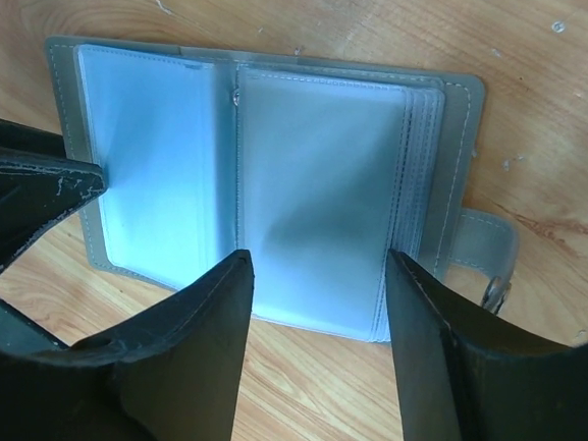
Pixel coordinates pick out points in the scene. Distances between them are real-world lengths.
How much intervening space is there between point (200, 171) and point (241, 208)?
21 millimetres

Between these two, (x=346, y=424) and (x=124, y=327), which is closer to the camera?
(x=124, y=327)

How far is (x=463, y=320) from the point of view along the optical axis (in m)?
0.084

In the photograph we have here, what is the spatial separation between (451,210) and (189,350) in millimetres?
95

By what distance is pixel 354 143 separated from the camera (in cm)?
14.0

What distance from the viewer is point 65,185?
167 mm

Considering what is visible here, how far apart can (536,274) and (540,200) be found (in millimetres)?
26

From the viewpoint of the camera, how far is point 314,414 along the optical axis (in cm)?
20.5

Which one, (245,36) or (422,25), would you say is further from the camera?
(245,36)

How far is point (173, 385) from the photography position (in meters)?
0.073

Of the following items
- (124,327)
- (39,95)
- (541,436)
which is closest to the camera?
(541,436)

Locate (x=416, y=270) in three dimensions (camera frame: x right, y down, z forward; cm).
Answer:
(3.3, 1.4, 11.8)

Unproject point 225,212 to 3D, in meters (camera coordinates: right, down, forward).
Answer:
(-0.026, -0.003, 0.170)

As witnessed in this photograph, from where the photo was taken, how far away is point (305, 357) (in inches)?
7.62

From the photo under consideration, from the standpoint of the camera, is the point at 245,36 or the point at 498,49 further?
the point at 245,36

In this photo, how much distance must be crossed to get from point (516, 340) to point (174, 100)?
13.4 cm

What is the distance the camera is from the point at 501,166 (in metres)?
0.132

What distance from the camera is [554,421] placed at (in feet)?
0.150

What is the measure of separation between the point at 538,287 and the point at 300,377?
0.109 meters

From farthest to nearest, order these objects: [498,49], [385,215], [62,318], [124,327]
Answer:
[62,318] → [385,215] → [498,49] → [124,327]

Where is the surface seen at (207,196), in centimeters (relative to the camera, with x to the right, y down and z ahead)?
(-3.3, -0.9, 17.0)

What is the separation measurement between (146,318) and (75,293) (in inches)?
6.62

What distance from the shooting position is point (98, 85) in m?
0.168
